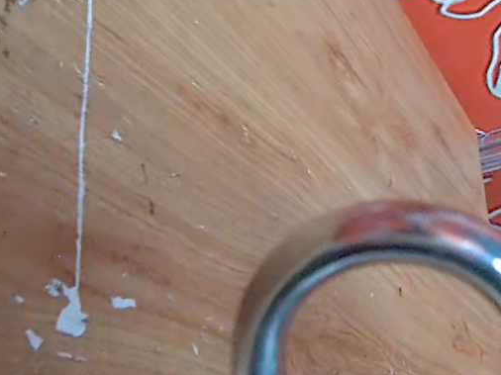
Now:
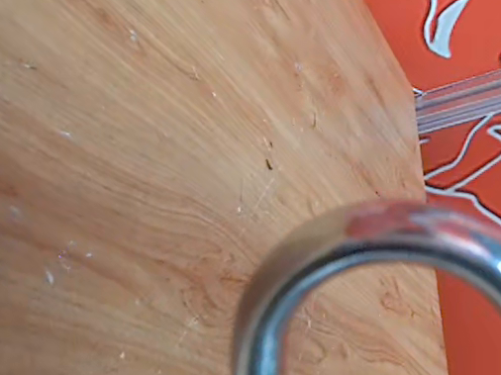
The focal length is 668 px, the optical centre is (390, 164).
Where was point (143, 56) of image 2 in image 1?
[253, 148]
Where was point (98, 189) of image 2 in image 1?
[225, 270]
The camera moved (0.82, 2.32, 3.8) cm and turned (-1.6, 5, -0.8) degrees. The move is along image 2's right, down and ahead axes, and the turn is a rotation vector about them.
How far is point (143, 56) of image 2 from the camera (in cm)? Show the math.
Same point in image 1: (253, 148)
Lens distortion: small, but non-square pixels can throw off triangulation
Depth ≈ 26.2 cm
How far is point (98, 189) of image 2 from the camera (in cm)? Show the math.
Same point in image 1: (225, 270)
Lens distortion: small, but non-square pixels can throw off triangulation
Depth ≈ 22.1 cm
